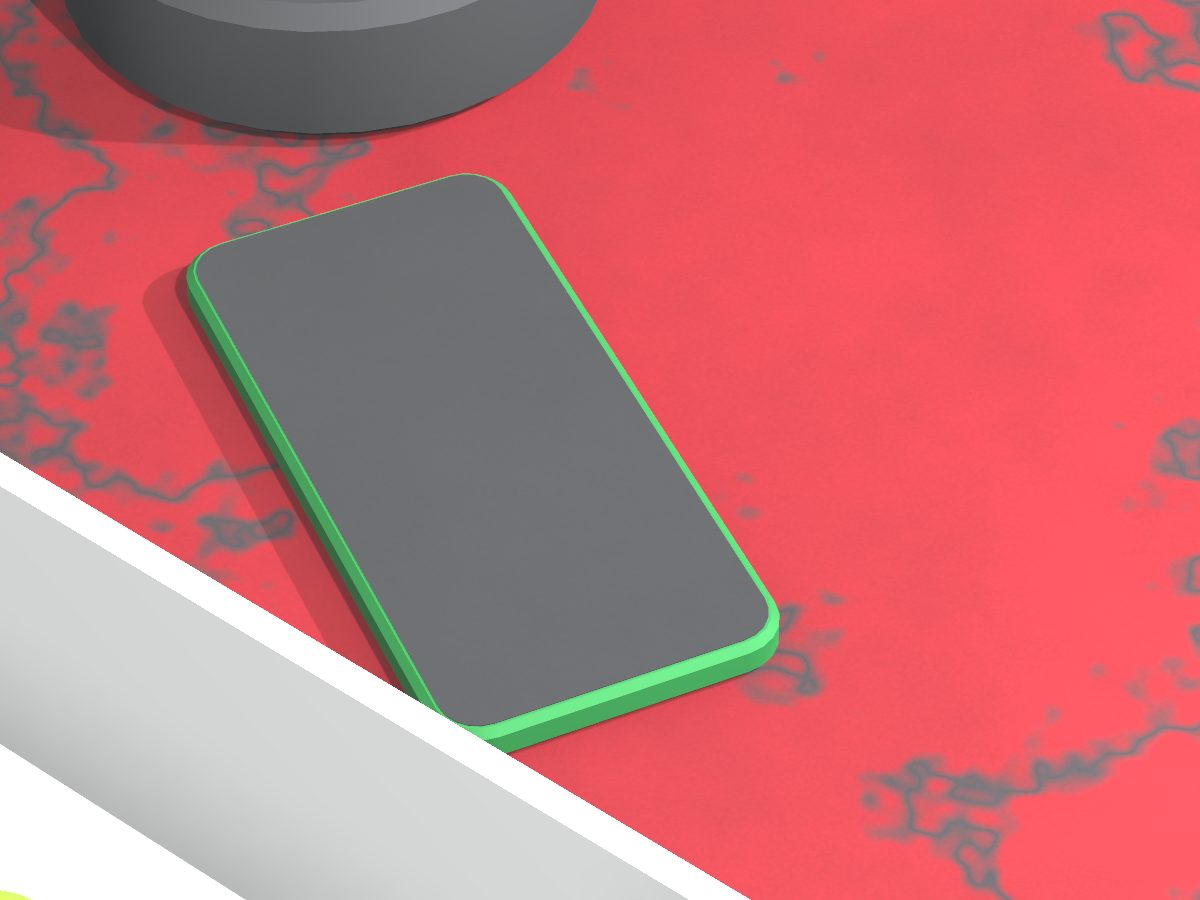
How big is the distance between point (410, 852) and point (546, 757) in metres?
0.078

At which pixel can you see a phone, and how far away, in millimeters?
(480, 463), 844 millimeters

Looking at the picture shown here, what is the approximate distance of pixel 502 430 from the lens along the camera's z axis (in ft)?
2.789

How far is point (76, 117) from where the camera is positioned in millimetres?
927

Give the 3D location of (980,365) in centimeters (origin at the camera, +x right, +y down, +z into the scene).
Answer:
(7.4, -1.7, 87.4)

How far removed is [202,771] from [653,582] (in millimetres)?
105

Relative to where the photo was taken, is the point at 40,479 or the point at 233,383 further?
the point at 233,383

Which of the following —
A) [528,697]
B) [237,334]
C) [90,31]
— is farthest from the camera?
[90,31]

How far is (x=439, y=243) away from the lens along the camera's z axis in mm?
887

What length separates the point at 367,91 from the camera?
910mm

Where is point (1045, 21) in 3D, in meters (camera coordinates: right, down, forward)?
(0.094, -0.091, 0.948)

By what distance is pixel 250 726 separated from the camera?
738mm

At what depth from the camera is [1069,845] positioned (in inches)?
31.04

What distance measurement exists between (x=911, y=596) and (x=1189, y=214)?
0.401 feet

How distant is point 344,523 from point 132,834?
0.080 m

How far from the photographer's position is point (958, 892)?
0.781 metres

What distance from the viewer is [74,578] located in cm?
74.7

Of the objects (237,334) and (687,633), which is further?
(237,334)
